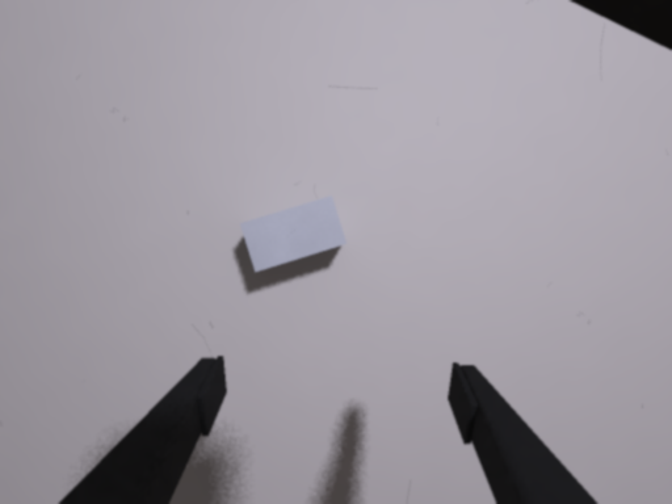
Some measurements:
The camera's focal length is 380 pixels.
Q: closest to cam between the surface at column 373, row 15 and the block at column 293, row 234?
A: the block at column 293, row 234
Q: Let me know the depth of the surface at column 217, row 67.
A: roughly 19.2cm
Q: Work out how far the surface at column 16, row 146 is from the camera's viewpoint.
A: roughly 18.8cm
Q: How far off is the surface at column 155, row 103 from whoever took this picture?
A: roughly 19.1cm
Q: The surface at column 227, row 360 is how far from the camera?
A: roughly 19.5cm
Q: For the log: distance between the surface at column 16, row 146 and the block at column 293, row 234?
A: roughly 14.5cm
